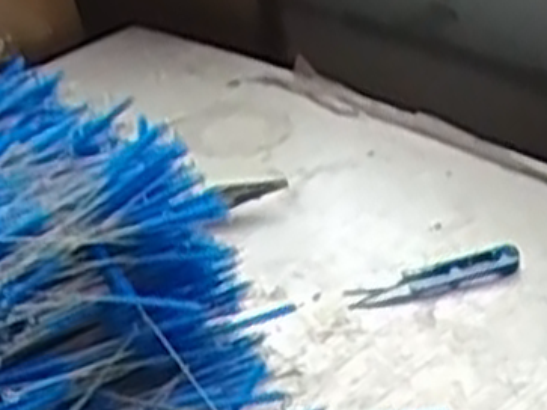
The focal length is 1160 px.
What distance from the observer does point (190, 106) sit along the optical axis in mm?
902

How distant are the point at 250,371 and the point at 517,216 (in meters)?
0.23

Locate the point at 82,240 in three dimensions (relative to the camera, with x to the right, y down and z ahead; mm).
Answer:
(-94, 18, 582)

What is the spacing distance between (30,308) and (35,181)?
94mm

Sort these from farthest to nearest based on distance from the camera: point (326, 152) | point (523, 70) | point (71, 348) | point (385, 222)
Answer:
point (523, 70), point (326, 152), point (385, 222), point (71, 348)

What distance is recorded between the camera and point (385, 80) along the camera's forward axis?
1.10 metres

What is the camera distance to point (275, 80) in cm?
95.4

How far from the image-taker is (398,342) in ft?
2.10

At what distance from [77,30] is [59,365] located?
585 mm

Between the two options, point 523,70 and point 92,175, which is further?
point 523,70

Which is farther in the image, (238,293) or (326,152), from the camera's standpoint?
(326,152)

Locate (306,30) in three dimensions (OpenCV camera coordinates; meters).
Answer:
(0.031, -0.160, 1.064)

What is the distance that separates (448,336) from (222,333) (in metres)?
0.13

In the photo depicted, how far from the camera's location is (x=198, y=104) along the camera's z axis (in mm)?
910

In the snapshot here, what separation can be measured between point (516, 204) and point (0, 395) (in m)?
0.36

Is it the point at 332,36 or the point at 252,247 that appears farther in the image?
the point at 332,36

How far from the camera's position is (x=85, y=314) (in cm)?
57.9

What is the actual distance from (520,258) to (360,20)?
46.1 centimetres

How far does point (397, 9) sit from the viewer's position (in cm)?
108.8

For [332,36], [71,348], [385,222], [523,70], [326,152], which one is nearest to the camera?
[71,348]

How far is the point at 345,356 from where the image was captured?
63.3cm

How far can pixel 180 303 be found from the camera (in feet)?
1.95

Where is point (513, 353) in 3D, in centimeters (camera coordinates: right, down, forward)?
(12.9, 8.0, 61.6)
